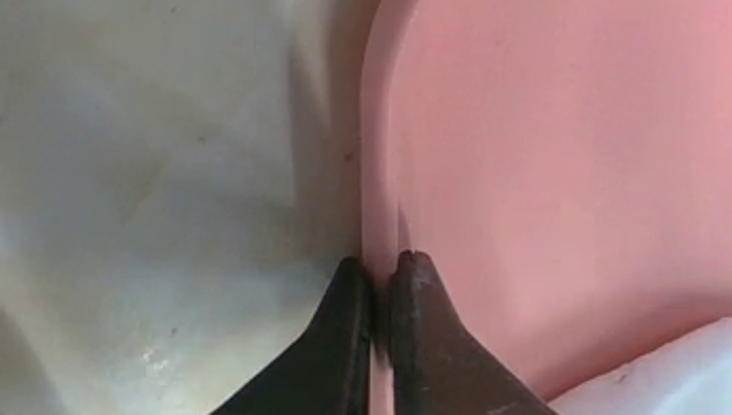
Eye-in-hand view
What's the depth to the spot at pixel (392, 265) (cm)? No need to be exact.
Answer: 14 cm
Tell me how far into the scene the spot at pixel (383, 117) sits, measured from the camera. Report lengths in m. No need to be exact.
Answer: 0.13 m
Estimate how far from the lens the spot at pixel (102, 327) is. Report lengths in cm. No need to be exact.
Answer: 13 cm
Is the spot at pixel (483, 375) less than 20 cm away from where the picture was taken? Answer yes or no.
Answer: yes
